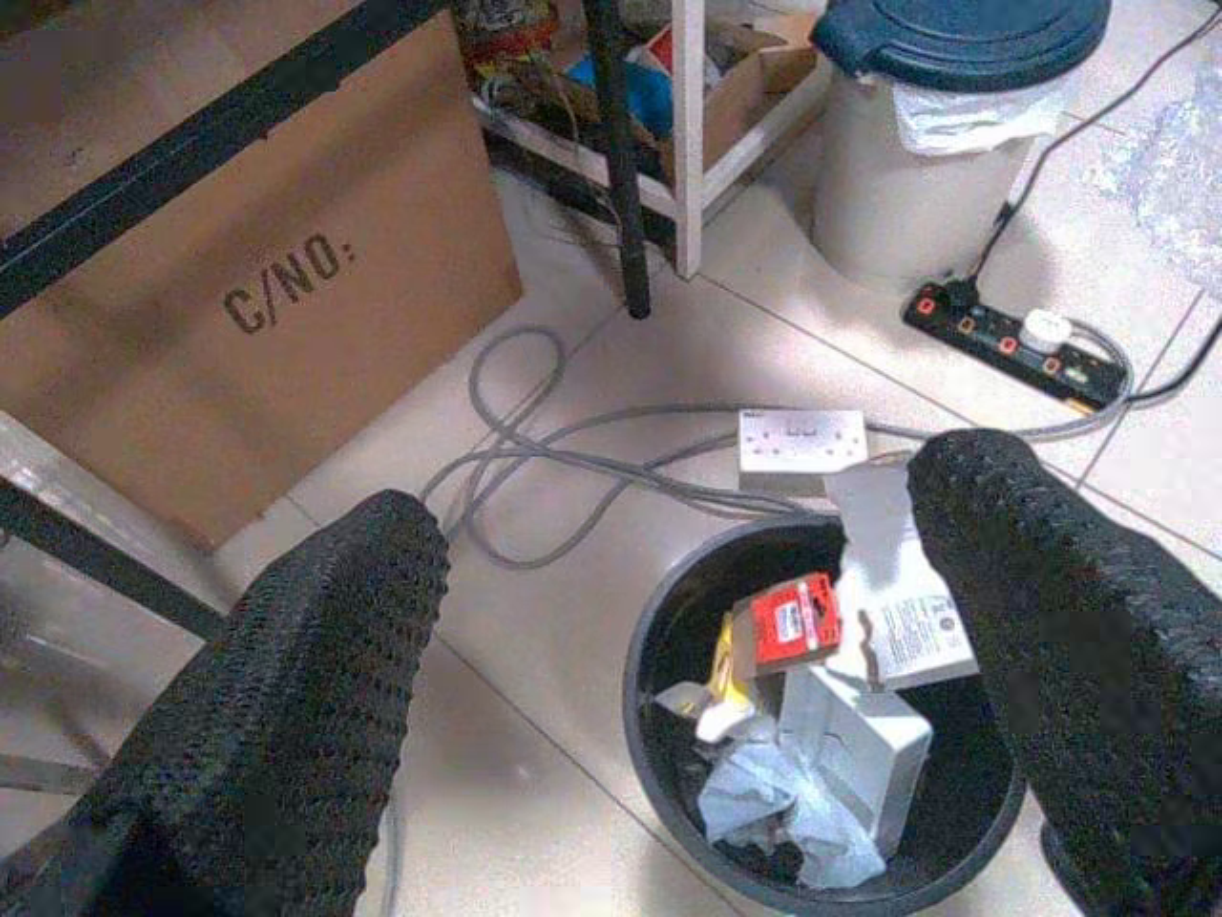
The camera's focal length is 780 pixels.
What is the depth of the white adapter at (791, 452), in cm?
84.7
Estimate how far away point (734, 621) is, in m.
0.61
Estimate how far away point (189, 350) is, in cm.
70.8
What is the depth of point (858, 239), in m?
0.96
